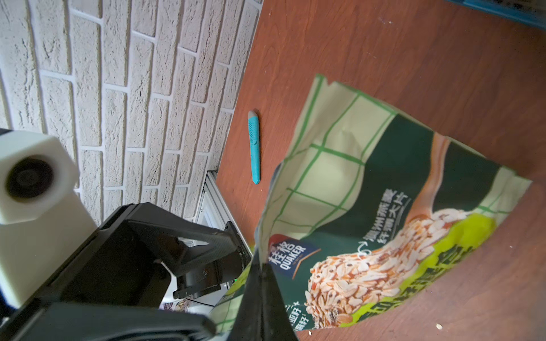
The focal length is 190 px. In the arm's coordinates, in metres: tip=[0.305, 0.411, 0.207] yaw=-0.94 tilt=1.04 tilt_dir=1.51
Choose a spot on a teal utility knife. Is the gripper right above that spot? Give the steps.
Teal utility knife: pixel (254, 147)
Going straight down, the gripper lands at: (403, 231)
Offset right in the picture ≈ -0.267 m
Offset up in the picture ≈ 0.131 m
Picture right, in the arm's axes = (cos(yaw), sin(yaw)) = (cos(-0.94), sin(-0.94)) = (0.590, -0.808)
Picture up, in the arm's axes = (-sin(yaw), cos(yaw)) = (0.808, 0.590)
Move = offset right × picture right + offset up × picture up = -0.267 × (0.590, -0.808) + 0.131 × (0.808, 0.590) = (-0.052, 0.293) m
Goal = tip + move = (0.305, 0.411) + (-0.052, 0.293) = (0.253, 0.704) m
Length of the move = √((-0.052)² + 0.293²) = 0.298 m
Lined up (within 0.02 m)? 0.298 ≥ 0.02, so no
